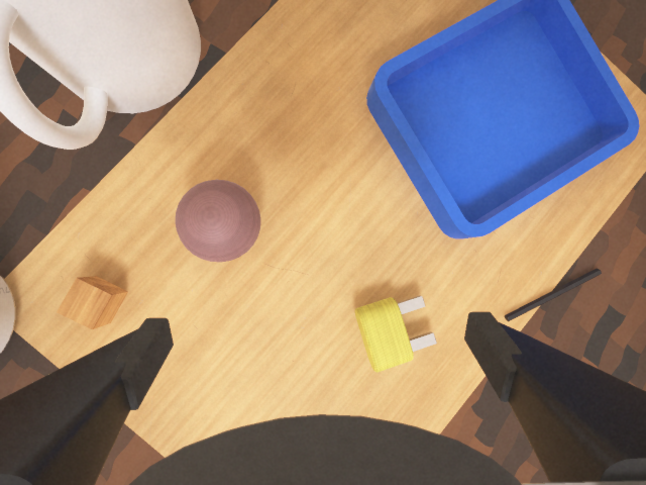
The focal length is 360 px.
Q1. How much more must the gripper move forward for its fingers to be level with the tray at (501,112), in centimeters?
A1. 14.8 centimeters.

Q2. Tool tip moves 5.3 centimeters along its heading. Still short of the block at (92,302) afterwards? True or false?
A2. True.

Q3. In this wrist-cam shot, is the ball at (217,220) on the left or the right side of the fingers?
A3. Left.

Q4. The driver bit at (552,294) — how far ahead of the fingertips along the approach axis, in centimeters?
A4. 10.0 centimeters.

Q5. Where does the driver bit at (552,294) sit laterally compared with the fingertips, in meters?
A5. Right by 0.144 meters.

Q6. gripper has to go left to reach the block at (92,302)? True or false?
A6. True.

